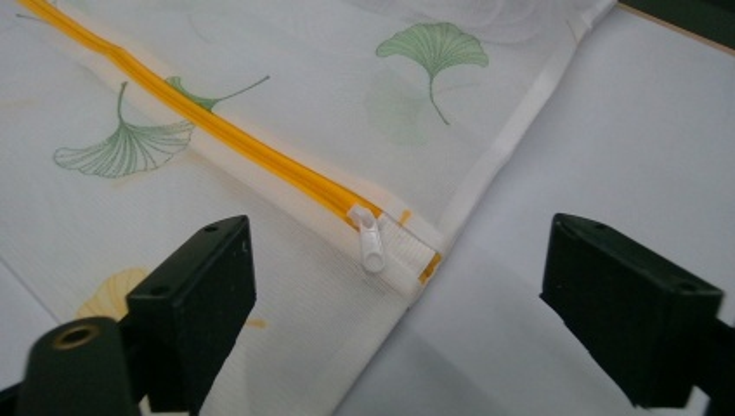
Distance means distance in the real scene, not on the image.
Operator: I'd like to know the distance between the spot at (411, 333) and the spot at (585, 94).
Robot: 196 millimeters
Operator: Please give distance of the spot at (97, 59) from the spot at (399, 364).
Robot: Best guess: 213 millimeters.
Operator: How much farther from the camera is the spot at (97, 59) than the spot at (66, 162)?
Robot: That's about 39 millimeters.
Operator: How far does the spot at (253, 200) lie from the point of view of this shot?
Robot: Roughly 155 millimeters.
Operator: From the spot at (66, 162), how far is the spot at (709, 326)?
Robot: It's about 212 millimeters.
Operator: What depth would a depth sensor at the camera report for the spot at (411, 333)?
Robot: Maybe 135 millimeters.
Operator: Is the gap between the camera and the spot at (585, 94) smaller than 470 millimeters? Reply YES or NO.
Robot: YES
